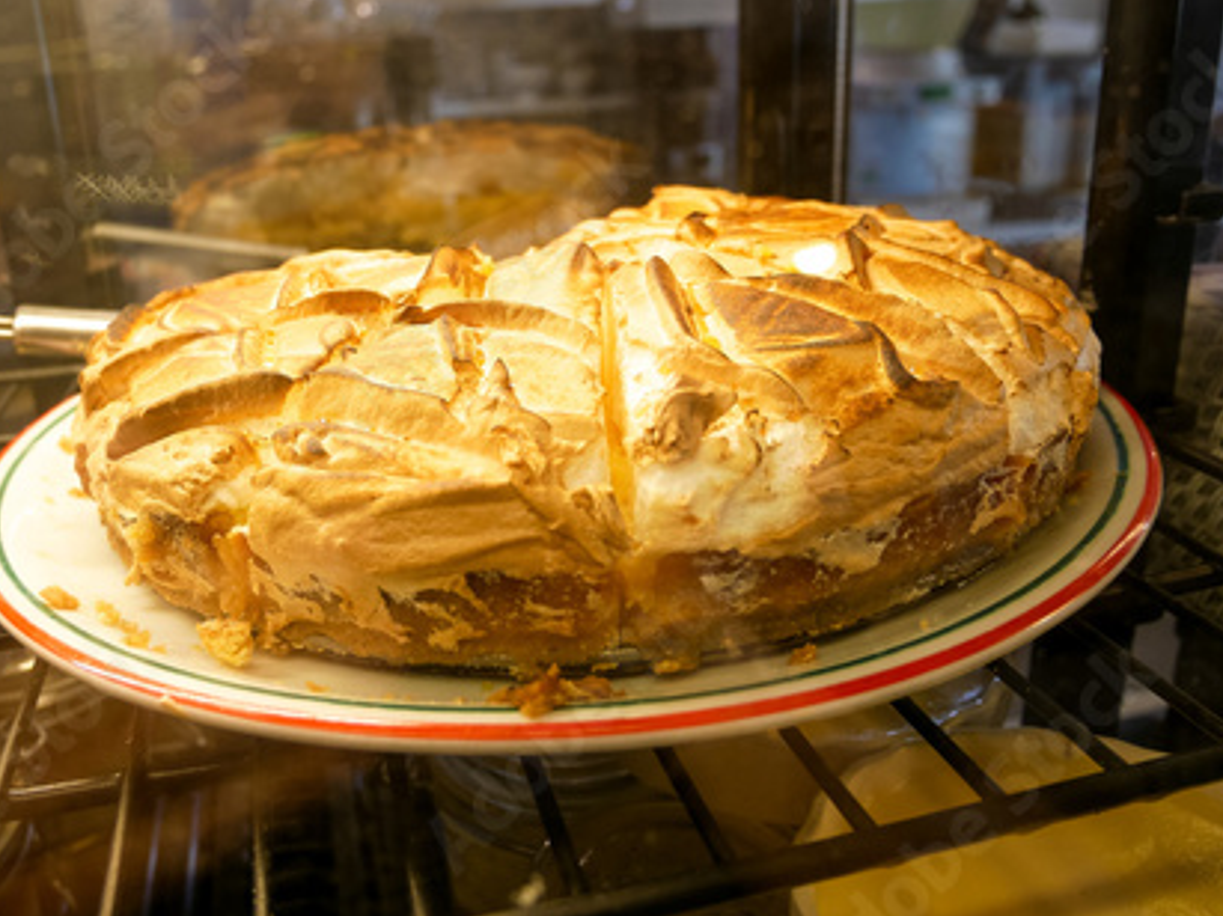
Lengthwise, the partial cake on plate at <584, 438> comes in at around 26 centimeters.
